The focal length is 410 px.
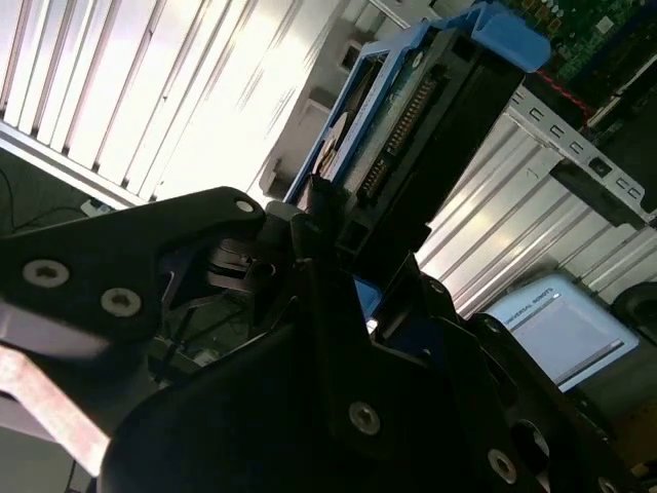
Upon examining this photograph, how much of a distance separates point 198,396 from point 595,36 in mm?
509

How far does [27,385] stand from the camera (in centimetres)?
6.3

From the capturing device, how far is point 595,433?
3.57 inches

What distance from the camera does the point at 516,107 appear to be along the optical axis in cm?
29.7

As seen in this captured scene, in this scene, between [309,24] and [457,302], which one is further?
[457,302]

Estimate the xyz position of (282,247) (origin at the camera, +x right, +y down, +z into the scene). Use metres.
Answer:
(-0.012, 0.001, 0.116)

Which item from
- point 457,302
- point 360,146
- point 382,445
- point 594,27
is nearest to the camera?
point 382,445

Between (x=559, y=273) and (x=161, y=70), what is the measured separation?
568 mm

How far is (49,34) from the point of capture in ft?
1.465

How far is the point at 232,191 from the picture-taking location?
11.2cm

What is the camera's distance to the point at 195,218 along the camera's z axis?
9.6 centimetres

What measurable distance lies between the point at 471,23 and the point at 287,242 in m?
0.077

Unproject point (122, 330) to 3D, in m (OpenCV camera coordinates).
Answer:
(-0.032, 0.013, 0.064)

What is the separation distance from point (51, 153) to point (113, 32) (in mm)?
181

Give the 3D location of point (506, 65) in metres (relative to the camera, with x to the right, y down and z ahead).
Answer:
(0.046, -0.046, 0.103)

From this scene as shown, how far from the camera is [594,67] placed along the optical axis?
16.10 inches

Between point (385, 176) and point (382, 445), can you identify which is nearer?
point (382, 445)

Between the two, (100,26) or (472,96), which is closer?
(472,96)

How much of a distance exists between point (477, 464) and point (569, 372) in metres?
0.699

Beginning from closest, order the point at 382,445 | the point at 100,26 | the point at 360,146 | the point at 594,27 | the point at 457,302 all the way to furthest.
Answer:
the point at 382,445 → the point at 360,146 → the point at 594,27 → the point at 100,26 → the point at 457,302

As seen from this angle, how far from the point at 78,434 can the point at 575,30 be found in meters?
0.510

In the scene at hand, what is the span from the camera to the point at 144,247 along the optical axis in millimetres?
81

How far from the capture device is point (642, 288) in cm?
58.2
